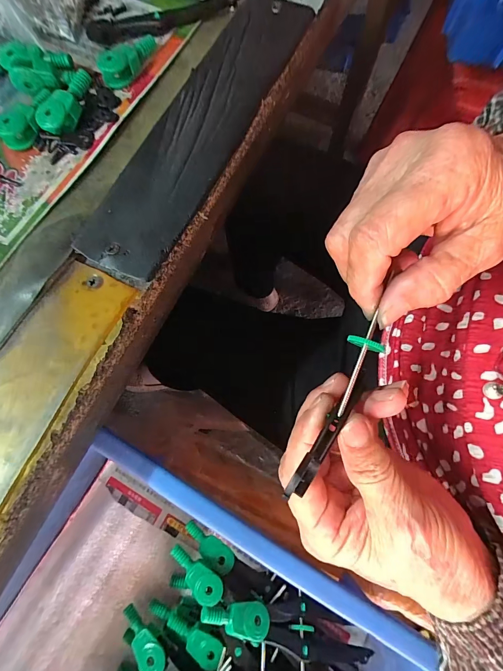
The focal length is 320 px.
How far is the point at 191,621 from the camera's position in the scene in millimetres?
233

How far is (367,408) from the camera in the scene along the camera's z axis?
0.16 m

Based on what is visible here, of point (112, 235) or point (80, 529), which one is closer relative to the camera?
point (112, 235)

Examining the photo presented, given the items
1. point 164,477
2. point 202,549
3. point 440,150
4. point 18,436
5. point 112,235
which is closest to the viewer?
point 440,150

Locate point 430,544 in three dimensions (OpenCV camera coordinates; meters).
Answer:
(0.079, 0.093, 0.141)

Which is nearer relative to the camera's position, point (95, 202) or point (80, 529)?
point (95, 202)

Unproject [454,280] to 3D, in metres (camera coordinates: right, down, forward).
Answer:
(0.086, -0.023, 0.135)

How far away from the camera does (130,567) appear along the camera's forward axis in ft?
0.83

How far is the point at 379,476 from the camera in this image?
0.15 metres

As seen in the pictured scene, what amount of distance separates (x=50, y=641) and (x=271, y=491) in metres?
0.20

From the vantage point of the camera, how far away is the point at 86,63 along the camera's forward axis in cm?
23.0

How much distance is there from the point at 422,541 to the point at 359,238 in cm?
13.5

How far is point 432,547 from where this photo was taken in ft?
0.46

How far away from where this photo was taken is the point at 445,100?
500 millimetres

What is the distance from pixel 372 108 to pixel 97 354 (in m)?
1.31

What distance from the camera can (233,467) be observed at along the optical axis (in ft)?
1.02

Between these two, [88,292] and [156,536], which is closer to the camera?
[88,292]

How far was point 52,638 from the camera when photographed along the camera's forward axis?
24.5cm

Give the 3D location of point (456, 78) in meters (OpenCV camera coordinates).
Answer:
(0.303, -0.379, 0.469)

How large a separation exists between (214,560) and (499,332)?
9.84 inches

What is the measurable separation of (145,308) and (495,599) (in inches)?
9.05

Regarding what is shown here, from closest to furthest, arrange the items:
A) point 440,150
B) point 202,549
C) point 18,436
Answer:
point 440,150
point 18,436
point 202,549

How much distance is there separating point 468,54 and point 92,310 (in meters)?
0.50
